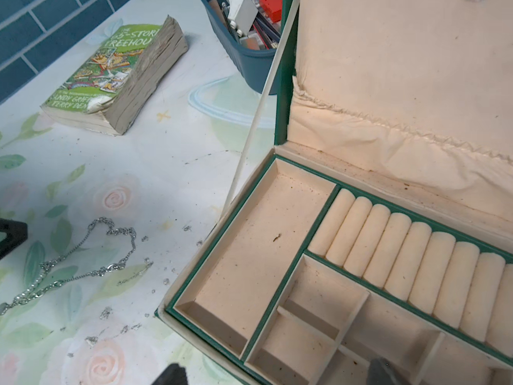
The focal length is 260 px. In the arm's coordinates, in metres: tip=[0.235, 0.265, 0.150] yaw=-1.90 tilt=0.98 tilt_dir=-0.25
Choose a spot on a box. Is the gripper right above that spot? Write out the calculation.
Box: pixel (289, 319)
Spot straight below the gripper: (288, 375)
Error right in the picture: about 0.001 m
Error up in the picture: about 0.033 m
Picture right, in the arm's axes = (cos(yaw), sin(yaw)) = (cos(-1.90), sin(-1.90)) = (-0.323, -0.946)
Picture up, in the arm's axes = (-sin(yaw), cos(yaw)) = (0.946, -0.323)
Move = error right * picture right + error up * picture up = 0.001 * (-0.323, -0.946) + 0.033 * (0.946, -0.323) = (0.031, -0.012) m
Goal = tip + move = (0.235, 0.265) + (0.031, -0.012) = (0.266, 0.253) m
Length of the move = sqrt(0.031^2 + (-0.012)^2) = 0.033 m
Lined up (within 0.02 m)? 0.033 >= 0.02, so no
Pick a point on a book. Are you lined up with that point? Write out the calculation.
Book: pixel (98, 101)
Spot straight below the gripper: (288, 375)
Error right in the picture: about -0.239 m
Error up in the picture: about 0.290 m
Picture right, in the arm's axes = (cos(yaw), sin(yaw)) = (cos(-1.90), sin(-1.90)) = (-0.323, -0.946)
Picture up, in the arm's axes = (-sin(yaw), cos(yaw)) = (0.946, -0.323)
Move = error right * picture right + error up * picture up = -0.239 * (-0.323, -0.946) + 0.290 * (0.946, -0.323) = (0.352, 0.132) m
Goal = tip + move = (0.235, 0.265) + (0.352, 0.132) = (0.587, 0.397) m
Length of the move = sqrt(0.352^2 + 0.132^2) = 0.376 m
Lined up (within 0.02 m)? 0.376 >= 0.02, so no
